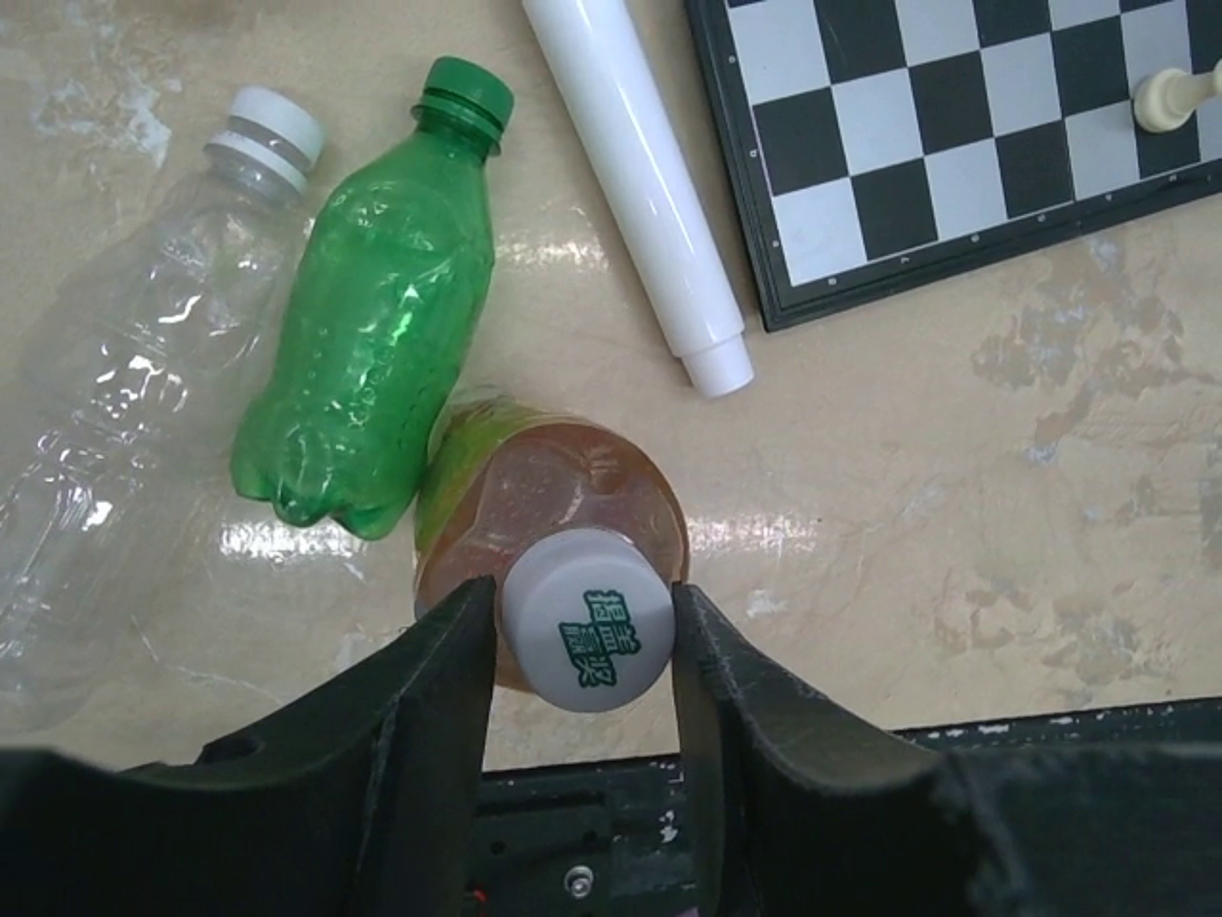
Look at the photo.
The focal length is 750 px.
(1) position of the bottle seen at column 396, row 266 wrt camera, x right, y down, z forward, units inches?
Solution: (-2.8, -2.5, 9.3)
